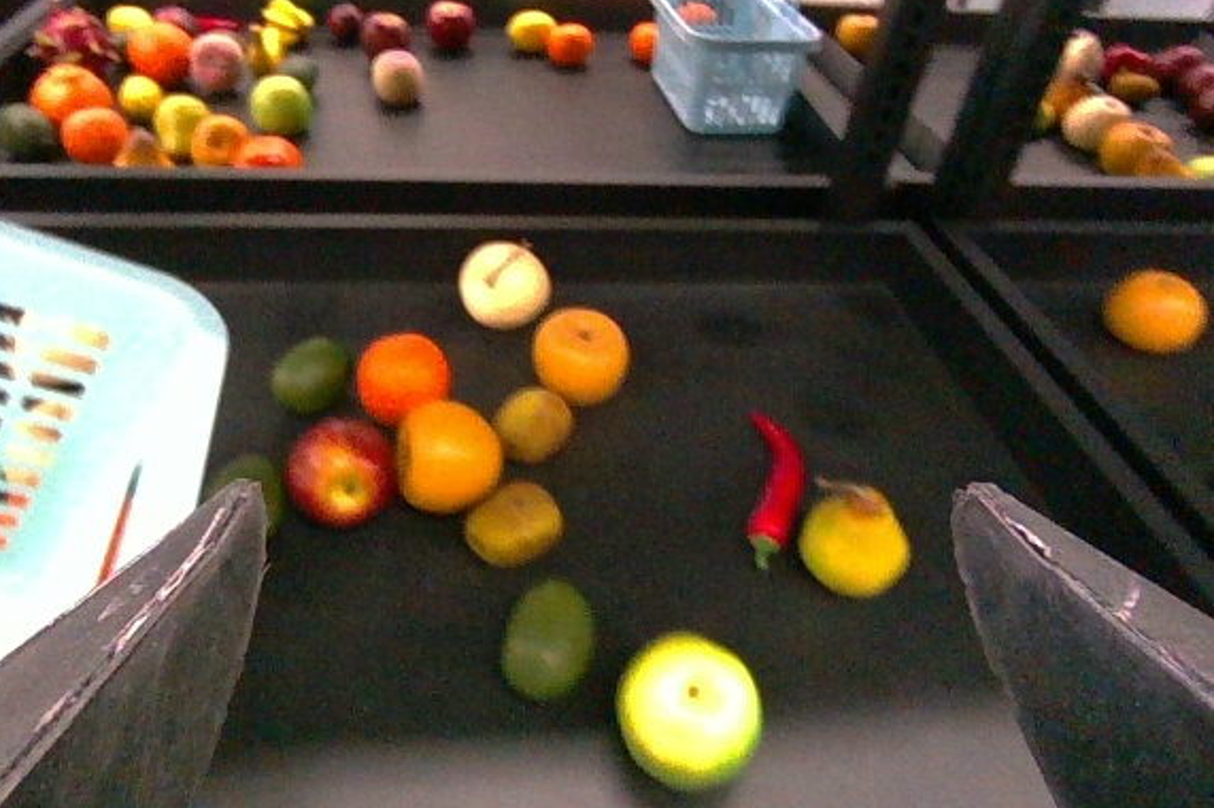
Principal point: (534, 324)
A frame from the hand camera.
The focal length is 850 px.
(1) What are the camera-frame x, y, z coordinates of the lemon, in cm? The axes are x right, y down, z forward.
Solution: (22.8, 15.3, 60.4)
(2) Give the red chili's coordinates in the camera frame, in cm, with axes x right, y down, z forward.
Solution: (19.5, 12.8, 69.4)
